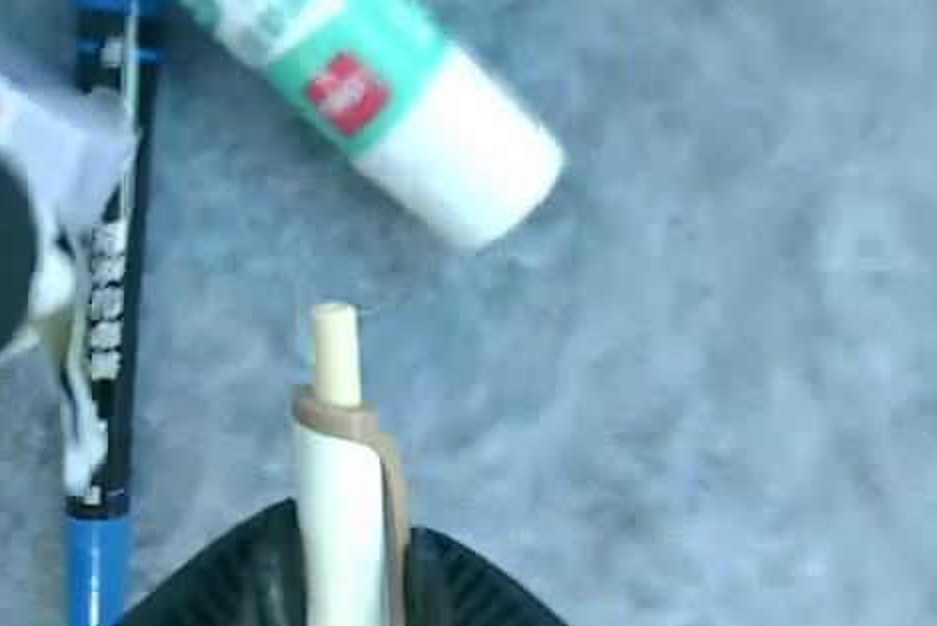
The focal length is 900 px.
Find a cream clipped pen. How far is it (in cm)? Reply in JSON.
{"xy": [334, 449], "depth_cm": 11.7}
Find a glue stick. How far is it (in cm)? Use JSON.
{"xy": [312, 37], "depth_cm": 10.8}
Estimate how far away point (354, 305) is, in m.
0.142
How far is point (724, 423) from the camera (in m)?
0.149
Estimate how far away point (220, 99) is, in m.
0.132
